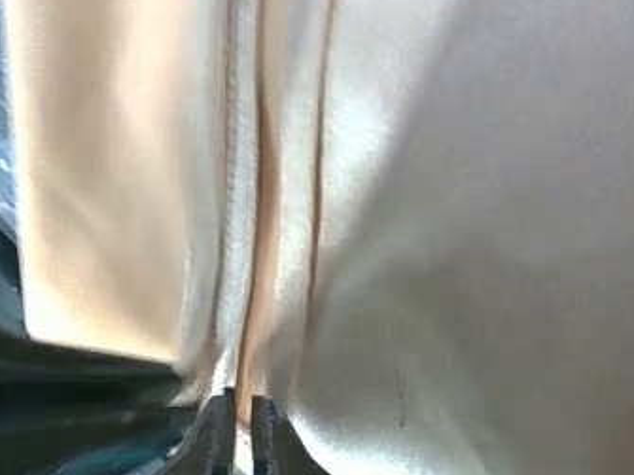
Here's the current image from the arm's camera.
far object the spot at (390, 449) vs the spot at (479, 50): the spot at (390, 449)
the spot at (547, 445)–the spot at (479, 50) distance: 2 in
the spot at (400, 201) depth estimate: 4 in
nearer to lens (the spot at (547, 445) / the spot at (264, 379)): the spot at (547, 445)
